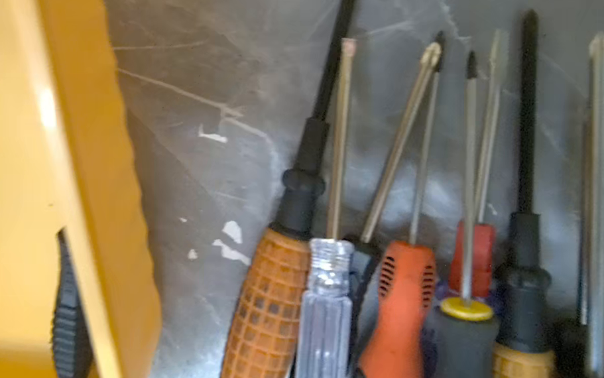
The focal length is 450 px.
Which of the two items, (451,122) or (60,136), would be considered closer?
(60,136)

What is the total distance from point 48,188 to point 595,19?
8.18 inches

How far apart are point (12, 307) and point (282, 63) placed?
16.1 centimetres

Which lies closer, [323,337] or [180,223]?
[323,337]

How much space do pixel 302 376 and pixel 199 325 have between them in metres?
0.053

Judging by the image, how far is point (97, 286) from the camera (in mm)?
108

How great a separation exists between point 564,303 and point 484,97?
0.239ft

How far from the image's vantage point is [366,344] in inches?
7.44

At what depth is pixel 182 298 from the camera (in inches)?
7.79

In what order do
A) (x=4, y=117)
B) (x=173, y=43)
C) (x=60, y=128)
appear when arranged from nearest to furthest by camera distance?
(x=60, y=128) → (x=4, y=117) → (x=173, y=43)

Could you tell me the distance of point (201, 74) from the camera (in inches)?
7.27

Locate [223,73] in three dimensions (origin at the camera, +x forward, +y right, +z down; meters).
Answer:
(0.184, -0.034, -0.045)

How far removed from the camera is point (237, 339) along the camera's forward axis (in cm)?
17.3

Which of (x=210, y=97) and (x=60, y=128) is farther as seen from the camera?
(x=210, y=97)

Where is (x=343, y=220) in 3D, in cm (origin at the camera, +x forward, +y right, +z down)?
(18.9, 1.5, 1.1)

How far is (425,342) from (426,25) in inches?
4.22

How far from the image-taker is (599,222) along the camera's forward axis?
16.6 centimetres

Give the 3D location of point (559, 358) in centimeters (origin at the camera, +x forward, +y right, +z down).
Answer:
(17.7, 8.3, 5.2)

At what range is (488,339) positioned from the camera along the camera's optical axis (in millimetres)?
154

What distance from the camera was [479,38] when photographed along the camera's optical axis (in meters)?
0.176

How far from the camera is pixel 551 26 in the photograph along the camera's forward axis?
0.569ft

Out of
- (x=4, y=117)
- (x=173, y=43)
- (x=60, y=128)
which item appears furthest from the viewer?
(x=173, y=43)

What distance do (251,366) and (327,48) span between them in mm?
116
